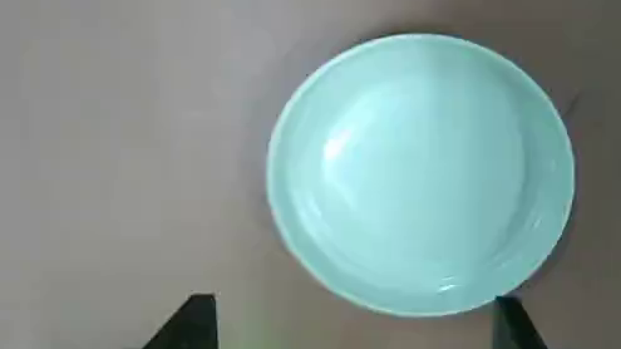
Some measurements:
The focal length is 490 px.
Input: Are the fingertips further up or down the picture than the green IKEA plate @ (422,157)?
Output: Down.
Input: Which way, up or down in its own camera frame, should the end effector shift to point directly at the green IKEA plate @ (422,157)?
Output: Up.
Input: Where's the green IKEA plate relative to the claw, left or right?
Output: Right.
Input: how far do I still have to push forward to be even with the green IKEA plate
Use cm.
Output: 17.7 cm.
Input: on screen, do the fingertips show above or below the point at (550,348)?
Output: Above.
